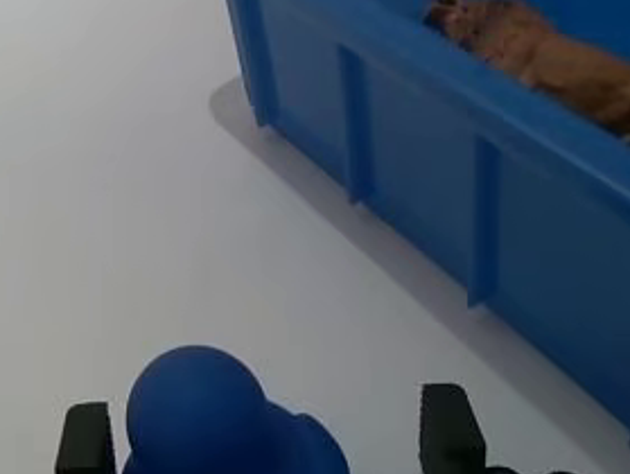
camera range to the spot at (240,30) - 23.6 cm
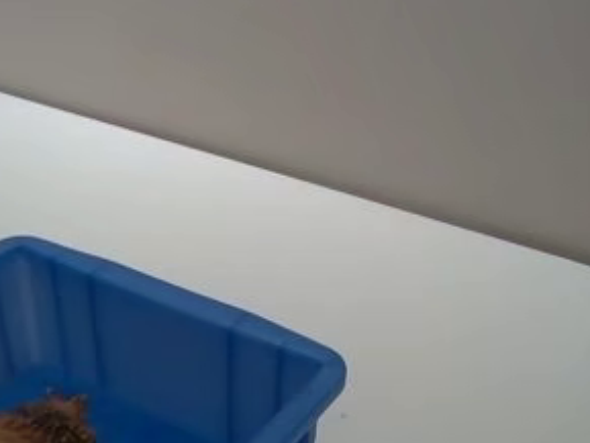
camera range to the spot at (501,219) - 54.9 cm
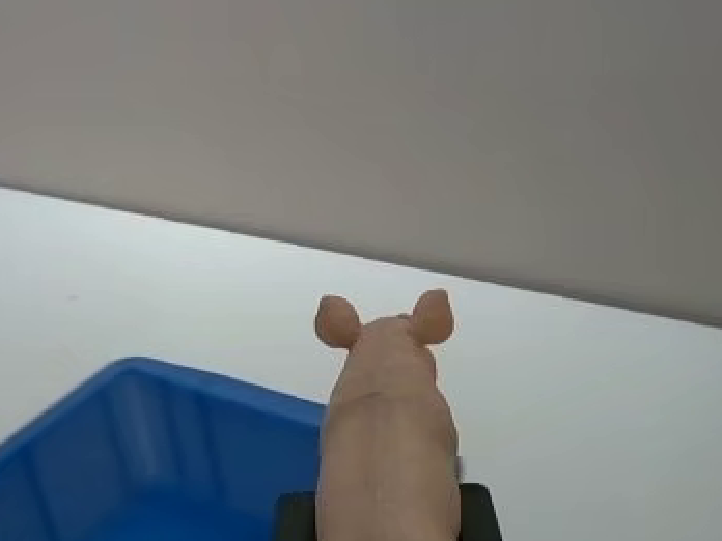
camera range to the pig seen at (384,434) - 15.3 cm
